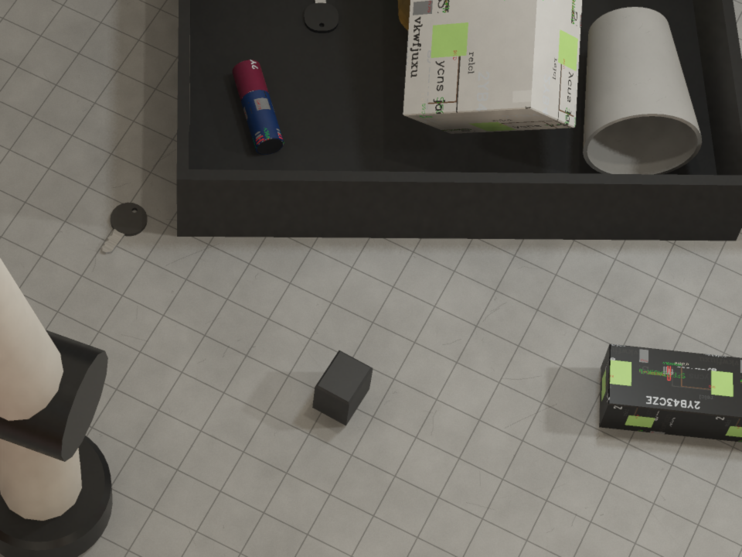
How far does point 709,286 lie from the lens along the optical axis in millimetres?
1474

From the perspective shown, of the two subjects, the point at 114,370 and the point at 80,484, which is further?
the point at 114,370

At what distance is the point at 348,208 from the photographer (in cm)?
143.7

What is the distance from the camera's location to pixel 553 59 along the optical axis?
141.3cm

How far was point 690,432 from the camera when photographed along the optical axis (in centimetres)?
140.7

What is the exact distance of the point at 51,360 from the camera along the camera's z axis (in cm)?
113.5

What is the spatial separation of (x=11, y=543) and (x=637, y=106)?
518 millimetres

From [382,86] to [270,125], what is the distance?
0.327ft

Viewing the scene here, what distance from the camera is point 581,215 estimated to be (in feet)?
4.777

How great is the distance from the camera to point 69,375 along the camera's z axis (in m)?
1.172

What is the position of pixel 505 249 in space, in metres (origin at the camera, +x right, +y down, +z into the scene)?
(0.096, -0.021, 1.477)

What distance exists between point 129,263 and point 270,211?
105 mm

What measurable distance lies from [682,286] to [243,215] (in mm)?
314

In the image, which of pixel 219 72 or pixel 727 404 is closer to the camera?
pixel 727 404

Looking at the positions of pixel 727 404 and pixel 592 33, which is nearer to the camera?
pixel 727 404

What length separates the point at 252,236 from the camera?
1465mm

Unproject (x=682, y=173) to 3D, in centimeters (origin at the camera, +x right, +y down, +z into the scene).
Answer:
(22.7, -7.6, 151.6)
